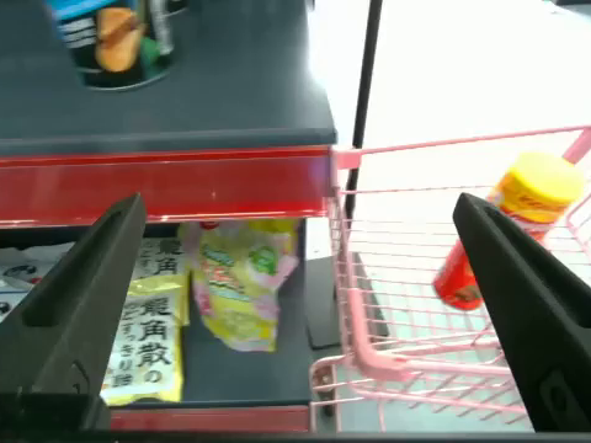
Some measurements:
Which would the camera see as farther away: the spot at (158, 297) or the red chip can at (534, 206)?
the spot at (158, 297)

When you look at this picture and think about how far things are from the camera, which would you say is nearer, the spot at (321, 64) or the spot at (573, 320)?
the spot at (573, 320)

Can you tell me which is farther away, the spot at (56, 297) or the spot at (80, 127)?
the spot at (80, 127)

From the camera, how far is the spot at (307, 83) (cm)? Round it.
24cm

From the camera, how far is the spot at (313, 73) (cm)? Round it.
25cm

